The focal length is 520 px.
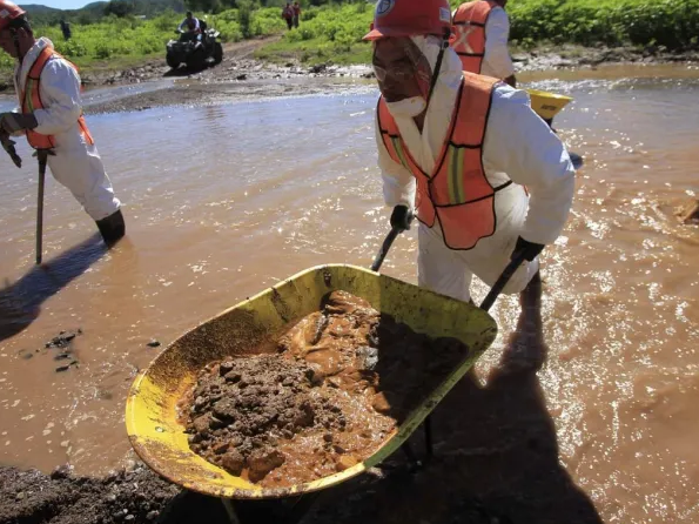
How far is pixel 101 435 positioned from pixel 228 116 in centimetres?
838

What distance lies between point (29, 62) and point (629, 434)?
16.0ft

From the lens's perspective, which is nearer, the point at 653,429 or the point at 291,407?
the point at 291,407

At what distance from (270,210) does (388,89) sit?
141 inches

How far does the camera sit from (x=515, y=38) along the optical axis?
14787 mm

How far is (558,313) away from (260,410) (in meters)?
2.19

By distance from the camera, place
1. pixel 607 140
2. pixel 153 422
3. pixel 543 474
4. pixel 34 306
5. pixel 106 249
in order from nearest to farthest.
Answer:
pixel 153 422 → pixel 543 474 → pixel 34 306 → pixel 106 249 → pixel 607 140

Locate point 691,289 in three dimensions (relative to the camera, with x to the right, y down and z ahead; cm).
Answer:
(230, 19, 339)

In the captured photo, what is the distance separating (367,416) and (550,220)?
1.07m

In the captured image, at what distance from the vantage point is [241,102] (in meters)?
11.7

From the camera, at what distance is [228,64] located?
60.1 ft

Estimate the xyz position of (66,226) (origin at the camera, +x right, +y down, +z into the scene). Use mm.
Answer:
(-3020, -384, 5657)

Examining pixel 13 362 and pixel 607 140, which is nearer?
pixel 13 362

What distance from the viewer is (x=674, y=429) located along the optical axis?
2.40 m

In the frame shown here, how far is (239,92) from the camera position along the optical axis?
13.1m

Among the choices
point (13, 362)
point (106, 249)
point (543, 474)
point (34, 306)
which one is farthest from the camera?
point (106, 249)

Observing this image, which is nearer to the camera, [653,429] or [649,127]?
[653,429]

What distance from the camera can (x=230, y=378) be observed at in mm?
2056

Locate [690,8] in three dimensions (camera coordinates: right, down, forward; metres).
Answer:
(7.96, -5.91, 11.73)

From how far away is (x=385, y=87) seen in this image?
1.98 meters

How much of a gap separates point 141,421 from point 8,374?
2.19 m

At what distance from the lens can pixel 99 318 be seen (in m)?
3.91

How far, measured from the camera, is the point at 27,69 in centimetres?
418
